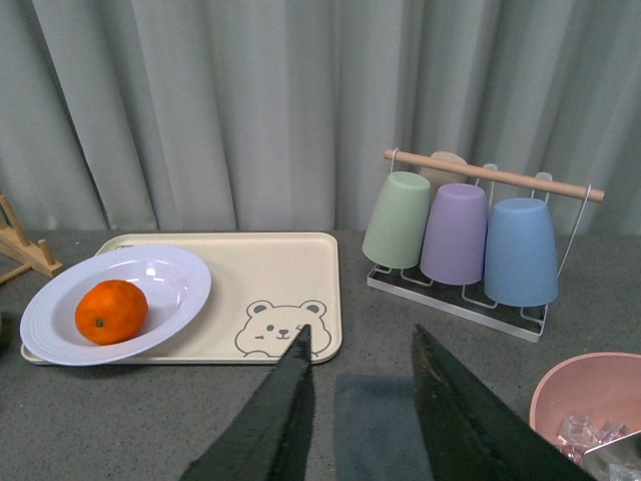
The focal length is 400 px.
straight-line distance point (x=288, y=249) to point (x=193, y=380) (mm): 280
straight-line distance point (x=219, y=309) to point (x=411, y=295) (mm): 262
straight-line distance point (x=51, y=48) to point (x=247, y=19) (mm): 266
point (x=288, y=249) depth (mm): 664
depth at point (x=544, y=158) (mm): 674
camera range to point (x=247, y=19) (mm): 525
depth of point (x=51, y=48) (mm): 529
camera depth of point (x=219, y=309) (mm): 538
